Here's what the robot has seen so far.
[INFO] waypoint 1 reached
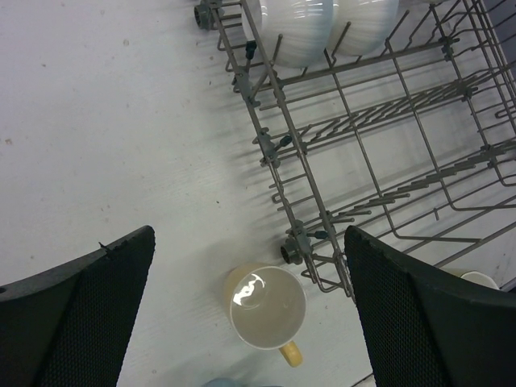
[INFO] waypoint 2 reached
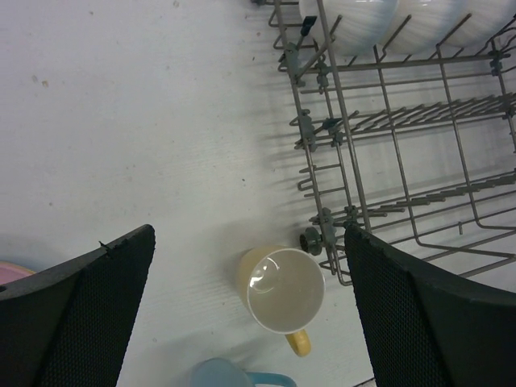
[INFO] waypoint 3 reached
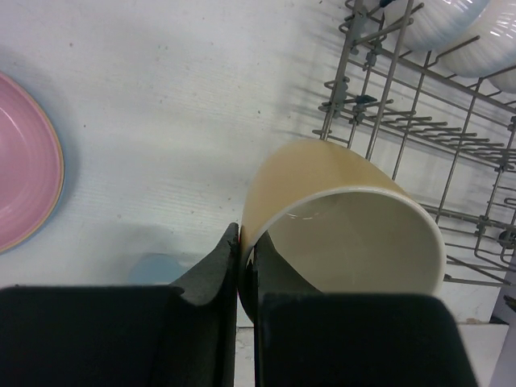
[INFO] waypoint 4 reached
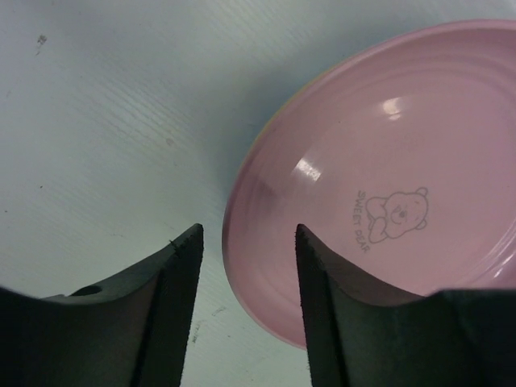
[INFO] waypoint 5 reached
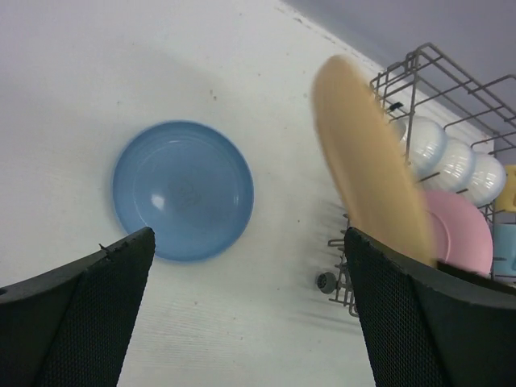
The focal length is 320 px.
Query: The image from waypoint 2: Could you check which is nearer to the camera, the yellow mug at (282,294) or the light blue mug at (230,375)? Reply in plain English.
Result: The light blue mug is nearer the lens.
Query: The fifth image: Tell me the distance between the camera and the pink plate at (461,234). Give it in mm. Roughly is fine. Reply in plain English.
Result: The depth is 397 mm.
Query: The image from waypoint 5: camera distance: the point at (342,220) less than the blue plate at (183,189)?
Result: nope
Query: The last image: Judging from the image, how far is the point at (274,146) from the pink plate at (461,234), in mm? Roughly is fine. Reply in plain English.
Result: Close to 303 mm.
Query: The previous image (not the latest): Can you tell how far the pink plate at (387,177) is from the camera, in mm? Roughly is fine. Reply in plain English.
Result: Maybe 188 mm.
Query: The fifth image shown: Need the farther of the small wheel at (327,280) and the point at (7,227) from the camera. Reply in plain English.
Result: Farther: the small wheel at (327,280)
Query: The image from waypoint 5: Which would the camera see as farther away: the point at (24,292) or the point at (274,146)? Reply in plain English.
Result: The point at (274,146) is more distant.
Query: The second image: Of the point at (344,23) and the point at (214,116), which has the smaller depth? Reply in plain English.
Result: That would be the point at (344,23).
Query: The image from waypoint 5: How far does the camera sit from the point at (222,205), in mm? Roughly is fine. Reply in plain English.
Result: That's 473 mm.
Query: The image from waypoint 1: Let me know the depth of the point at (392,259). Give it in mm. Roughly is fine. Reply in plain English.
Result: Looks like 100 mm.
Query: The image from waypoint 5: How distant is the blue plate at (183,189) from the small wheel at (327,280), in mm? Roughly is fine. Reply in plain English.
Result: Roughly 270 mm.
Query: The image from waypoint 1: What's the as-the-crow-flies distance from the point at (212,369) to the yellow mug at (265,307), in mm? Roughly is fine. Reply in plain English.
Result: I get 100 mm.
